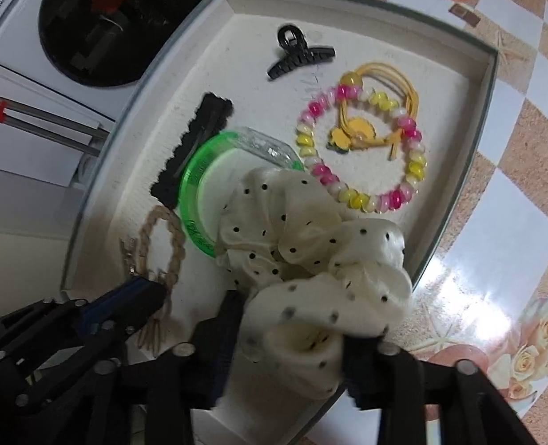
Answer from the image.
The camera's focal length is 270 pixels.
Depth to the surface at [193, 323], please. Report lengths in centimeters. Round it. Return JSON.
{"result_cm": 16}

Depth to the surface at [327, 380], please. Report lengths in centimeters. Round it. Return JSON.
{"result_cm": 8}

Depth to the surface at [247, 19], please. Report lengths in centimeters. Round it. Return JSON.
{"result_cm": 19}

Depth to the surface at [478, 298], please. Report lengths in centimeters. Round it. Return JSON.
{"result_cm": 11}

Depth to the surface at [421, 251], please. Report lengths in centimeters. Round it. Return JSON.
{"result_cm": 11}

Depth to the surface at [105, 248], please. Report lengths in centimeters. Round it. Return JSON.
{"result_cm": 21}

